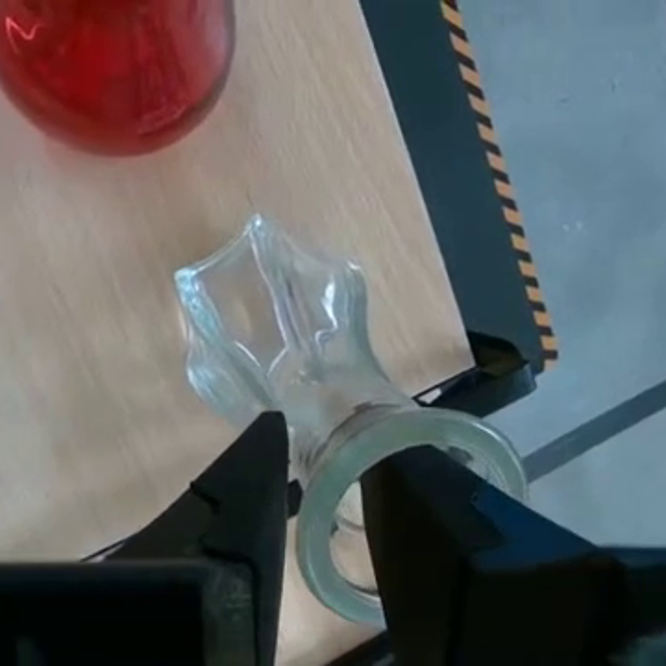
Along the gripper's pointing direction, the red vase seen at (111,65) lies ahead of the fingertips by 5.9 cm.
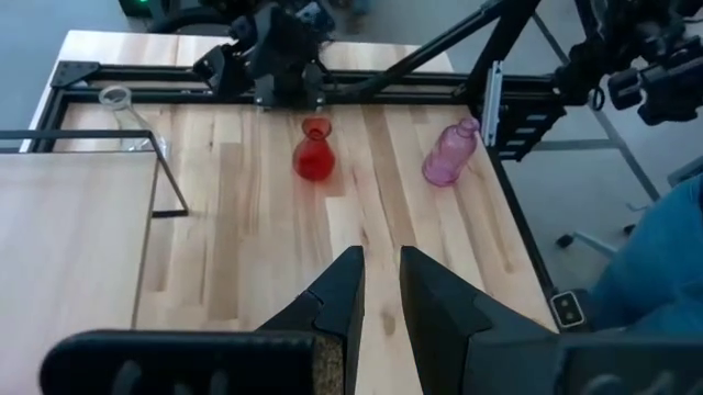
Along the gripper's pointing direction, the red vase seen at (313,155) lies ahead of the fingertips by 43.8 cm.
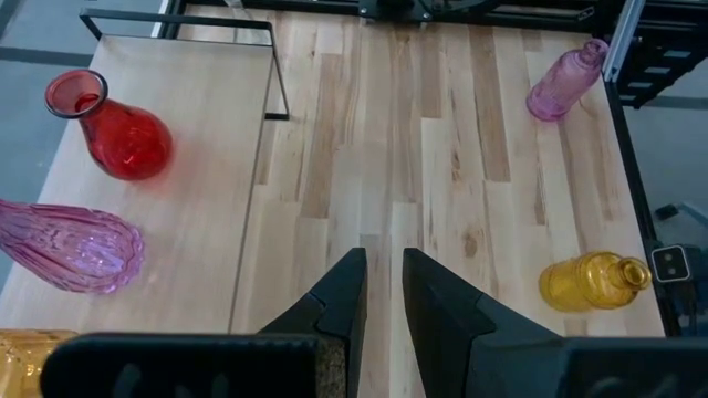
Along the gripper's pointing direction, the red vase seen at (128,139) lies ahead of the fingertips by 21.3 cm.
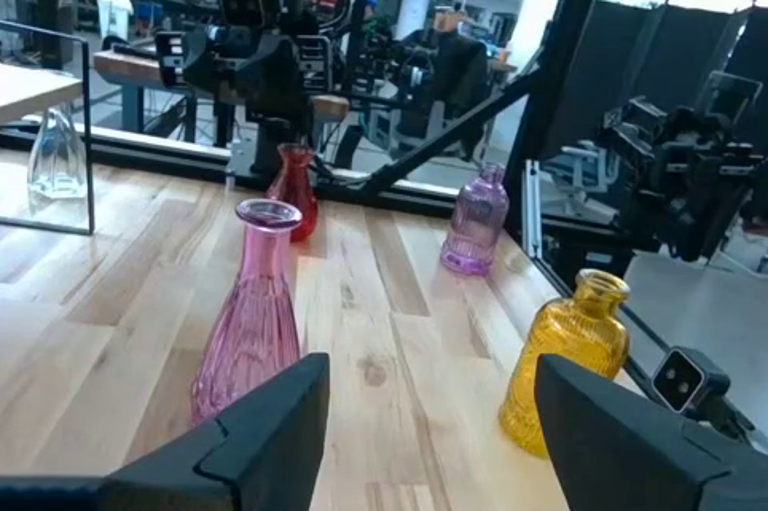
Along the gripper's pointing direction, the pink vase seen at (254,338) lies ahead of the fingertips by 15.7 cm.
